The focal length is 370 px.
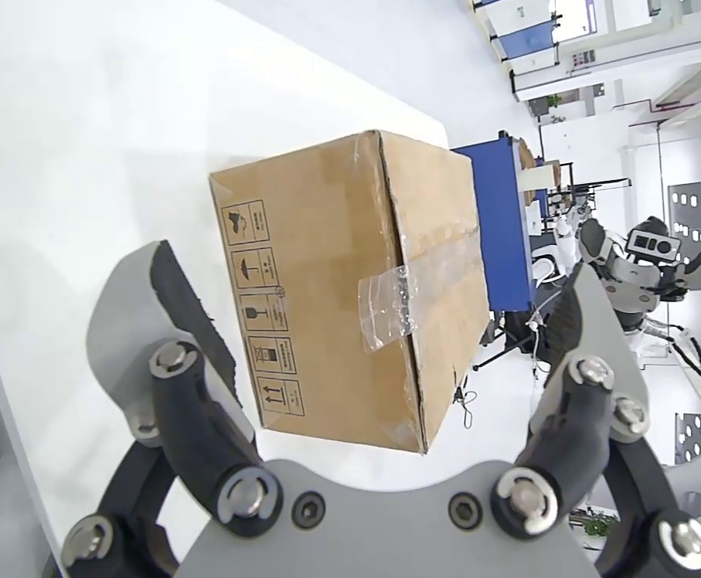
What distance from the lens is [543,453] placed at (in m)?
0.067

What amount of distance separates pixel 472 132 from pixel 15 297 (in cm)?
444.1

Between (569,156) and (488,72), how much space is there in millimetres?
2726

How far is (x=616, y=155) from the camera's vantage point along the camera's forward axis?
616.2cm

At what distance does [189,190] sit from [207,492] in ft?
0.913

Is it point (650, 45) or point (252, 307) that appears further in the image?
point (650, 45)

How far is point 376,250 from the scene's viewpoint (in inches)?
9.96

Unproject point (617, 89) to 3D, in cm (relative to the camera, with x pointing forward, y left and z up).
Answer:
(592.0, -492.3, 366.8)

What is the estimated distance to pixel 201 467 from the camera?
2.89 inches

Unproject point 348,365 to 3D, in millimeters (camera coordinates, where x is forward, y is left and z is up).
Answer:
(288, 1, -58)

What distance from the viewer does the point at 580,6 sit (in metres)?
4.708

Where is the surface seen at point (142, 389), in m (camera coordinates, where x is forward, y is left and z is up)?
(0.092, 0.048, -0.023)

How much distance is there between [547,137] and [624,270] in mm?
7750

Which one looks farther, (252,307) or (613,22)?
(613,22)

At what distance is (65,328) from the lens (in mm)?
228

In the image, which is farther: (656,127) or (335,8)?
(656,127)

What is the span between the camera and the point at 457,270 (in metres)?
0.393

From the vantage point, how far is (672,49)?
4373 mm

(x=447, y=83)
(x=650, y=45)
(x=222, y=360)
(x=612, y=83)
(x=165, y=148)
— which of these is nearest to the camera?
(x=222, y=360)

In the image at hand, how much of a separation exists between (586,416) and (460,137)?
395.9cm

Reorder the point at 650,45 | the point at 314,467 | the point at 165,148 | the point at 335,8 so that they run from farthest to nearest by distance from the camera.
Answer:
the point at 650,45 > the point at 335,8 > the point at 314,467 > the point at 165,148

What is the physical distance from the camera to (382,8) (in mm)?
2232

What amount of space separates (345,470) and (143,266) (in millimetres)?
430
